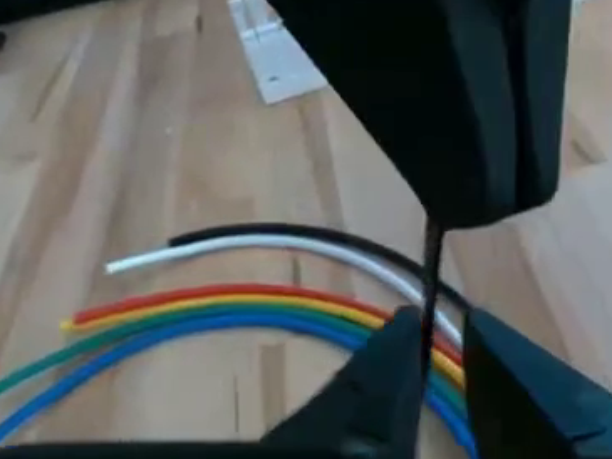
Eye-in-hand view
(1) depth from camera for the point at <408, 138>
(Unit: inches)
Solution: 2.6
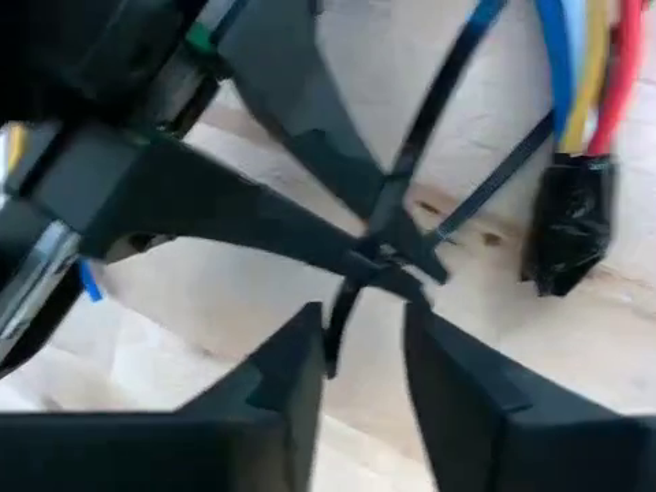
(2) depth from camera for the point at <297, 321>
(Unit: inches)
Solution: 3.6
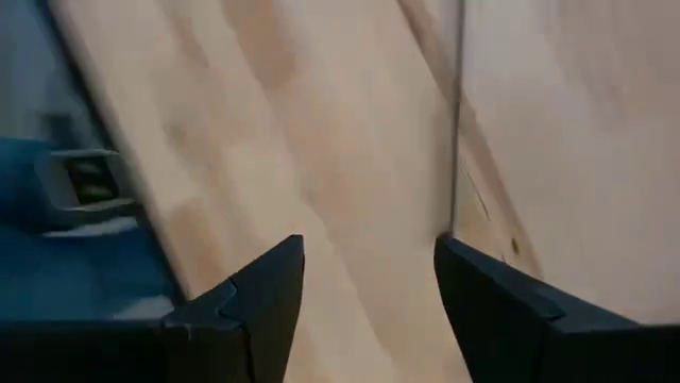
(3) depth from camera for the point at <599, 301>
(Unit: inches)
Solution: 5.6
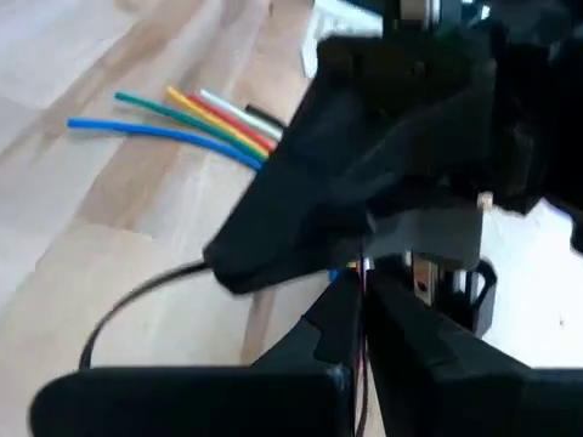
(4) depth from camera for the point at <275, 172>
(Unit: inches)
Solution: 4.3
